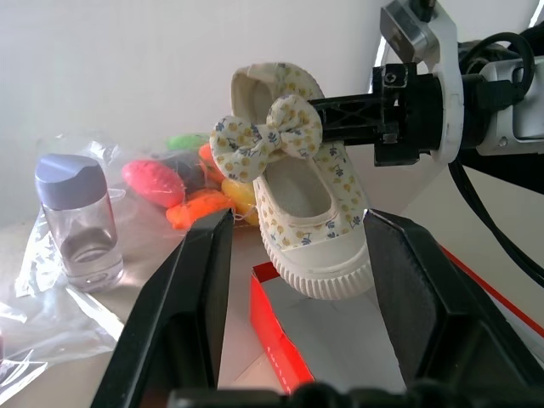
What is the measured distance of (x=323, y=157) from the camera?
0.671 ft

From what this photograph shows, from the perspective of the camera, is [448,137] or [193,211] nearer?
[448,137]

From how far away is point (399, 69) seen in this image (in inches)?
7.10

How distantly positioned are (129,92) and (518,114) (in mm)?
564

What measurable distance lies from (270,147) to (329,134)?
0.122 ft

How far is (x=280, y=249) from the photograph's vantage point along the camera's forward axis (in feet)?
0.739

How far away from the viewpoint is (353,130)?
195 mm

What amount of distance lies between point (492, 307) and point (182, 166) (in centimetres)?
40.8

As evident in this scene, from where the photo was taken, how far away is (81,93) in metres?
0.518

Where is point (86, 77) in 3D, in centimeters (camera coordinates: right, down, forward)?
(-29.2, -19.8, 51.6)

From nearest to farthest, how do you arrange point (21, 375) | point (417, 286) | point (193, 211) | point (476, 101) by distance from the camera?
1. point (417, 286)
2. point (476, 101)
3. point (21, 375)
4. point (193, 211)

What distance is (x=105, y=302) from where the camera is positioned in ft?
1.110

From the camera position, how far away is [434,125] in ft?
0.609

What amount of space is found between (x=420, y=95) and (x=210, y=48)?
0.577m

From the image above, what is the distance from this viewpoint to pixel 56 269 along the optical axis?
0.344 metres

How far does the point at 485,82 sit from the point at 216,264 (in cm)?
18.2

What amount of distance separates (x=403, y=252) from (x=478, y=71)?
0.557 ft

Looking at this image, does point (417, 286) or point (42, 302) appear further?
point (42, 302)

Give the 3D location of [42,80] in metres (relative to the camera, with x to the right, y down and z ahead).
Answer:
(-0.333, -0.180, 0.477)

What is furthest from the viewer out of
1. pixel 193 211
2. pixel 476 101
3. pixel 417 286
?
pixel 193 211

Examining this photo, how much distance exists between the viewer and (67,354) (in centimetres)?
28.7

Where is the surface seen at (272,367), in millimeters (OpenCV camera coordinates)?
(-1, 152, 310)
